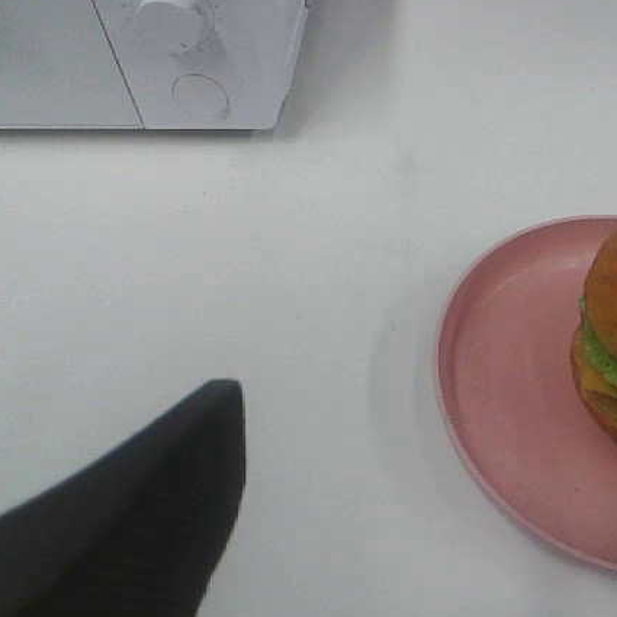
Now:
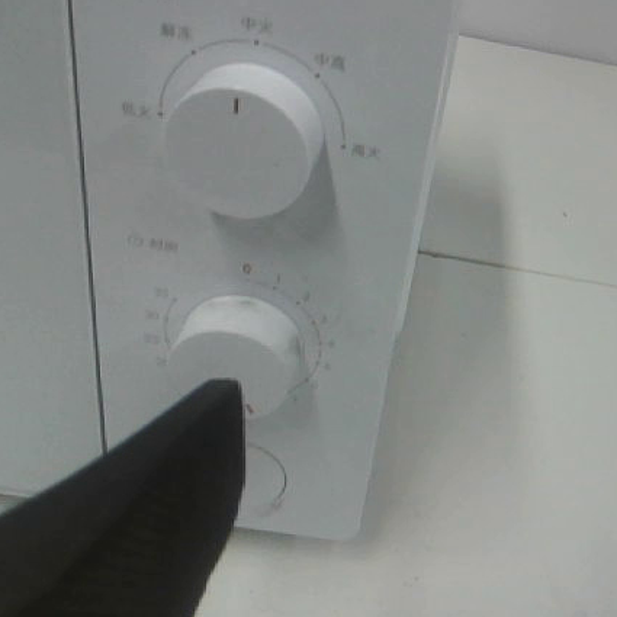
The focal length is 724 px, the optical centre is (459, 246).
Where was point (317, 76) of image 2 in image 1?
out of view
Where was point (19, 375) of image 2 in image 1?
[73, 52]
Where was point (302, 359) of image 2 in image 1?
[205, 17]
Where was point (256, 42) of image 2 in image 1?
out of view
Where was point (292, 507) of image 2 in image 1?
[235, 110]
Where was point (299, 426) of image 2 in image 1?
[220, 59]
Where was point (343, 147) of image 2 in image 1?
out of view
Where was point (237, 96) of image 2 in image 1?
out of view
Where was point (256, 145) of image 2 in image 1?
out of view
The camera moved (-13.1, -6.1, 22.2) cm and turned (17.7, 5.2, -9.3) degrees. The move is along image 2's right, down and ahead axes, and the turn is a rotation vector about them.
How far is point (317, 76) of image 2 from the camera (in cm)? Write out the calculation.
In image 1: out of view, so can't triangulate
Depth by eye ≈ 18.4 cm
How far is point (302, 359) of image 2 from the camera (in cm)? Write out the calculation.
In image 1: (205, 17)
Lens distortion: small
Corrected for the turn = (205, 17) rotated by (-17.7, -5.2, 9.3) degrees = (167, 202)
Shift in y = 202 - 359 = -157 px
Pixels from centre = 202 - 246 = -44 px
Depth = (focal length × move down - pixels from centre × move ahead) / shift = (724 × (-6.1) - (-44) × 22.2) / (-157) = (-4416.4 - (-976.8)) / (-157) = -3439.6 / (-157) = 21.9 cm
